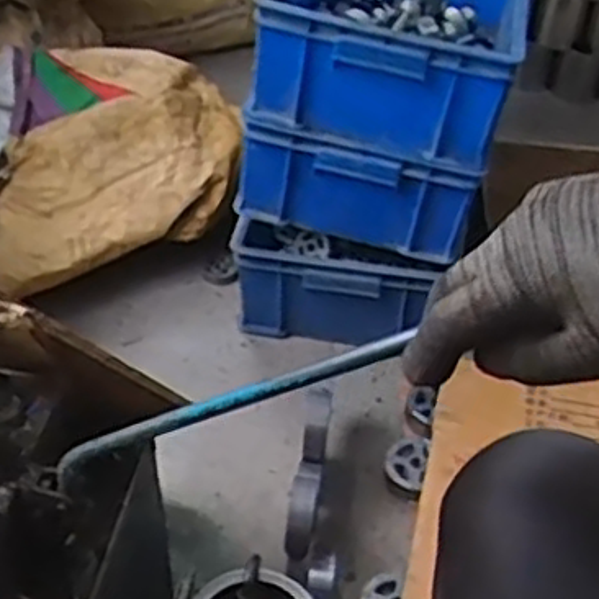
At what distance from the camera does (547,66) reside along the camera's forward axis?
188.2 centimetres

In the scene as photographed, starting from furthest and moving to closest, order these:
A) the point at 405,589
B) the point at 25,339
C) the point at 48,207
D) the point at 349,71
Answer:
the point at 48,207
the point at 349,71
the point at 405,589
the point at 25,339

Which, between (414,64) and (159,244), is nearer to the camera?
(414,64)

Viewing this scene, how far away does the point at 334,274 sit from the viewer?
1261 millimetres

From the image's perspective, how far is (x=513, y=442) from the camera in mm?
570

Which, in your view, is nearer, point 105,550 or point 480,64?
point 105,550

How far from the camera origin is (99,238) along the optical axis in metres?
1.338

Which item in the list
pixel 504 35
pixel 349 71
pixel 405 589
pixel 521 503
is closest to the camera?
pixel 521 503

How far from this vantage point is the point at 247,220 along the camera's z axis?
1280 mm

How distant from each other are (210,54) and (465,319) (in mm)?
1638

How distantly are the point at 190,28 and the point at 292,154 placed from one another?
2.711ft

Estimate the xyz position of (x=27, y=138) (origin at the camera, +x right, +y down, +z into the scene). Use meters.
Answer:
(-0.398, -0.234, 1.430)

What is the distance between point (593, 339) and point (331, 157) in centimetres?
79.5

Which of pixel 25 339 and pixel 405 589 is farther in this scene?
pixel 405 589

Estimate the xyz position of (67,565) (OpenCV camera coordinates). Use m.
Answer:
(-0.187, 0.214, 0.755)

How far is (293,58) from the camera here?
110.0 centimetres

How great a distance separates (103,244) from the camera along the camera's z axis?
4.393 feet

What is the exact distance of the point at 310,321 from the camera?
1333 mm

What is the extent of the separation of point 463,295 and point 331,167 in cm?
76.9

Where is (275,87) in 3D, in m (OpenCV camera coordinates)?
(-0.027, -0.244, 1.139)

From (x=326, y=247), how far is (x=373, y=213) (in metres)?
0.087

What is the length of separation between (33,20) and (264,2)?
0.679 meters

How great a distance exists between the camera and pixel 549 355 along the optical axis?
1.320 feet
